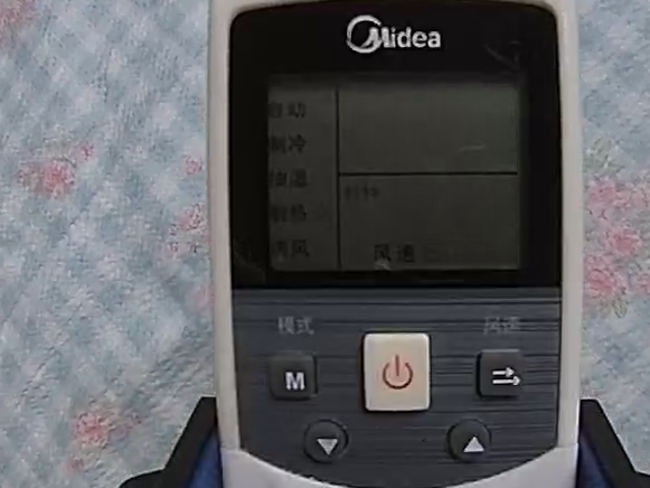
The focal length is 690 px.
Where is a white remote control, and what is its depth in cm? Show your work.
Position in the image: (389, 104)
Edges: (217, 377), (577, 377)
Span in the image = 577 - 217 = 360 px
Real span ≈ 5.4 cm
Depth = focal length * real span / span in the image = 690 * 5.4 / 360 = 10.4 cm
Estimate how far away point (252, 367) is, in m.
0.101
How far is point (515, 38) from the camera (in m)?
0.096
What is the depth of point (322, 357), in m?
0.100
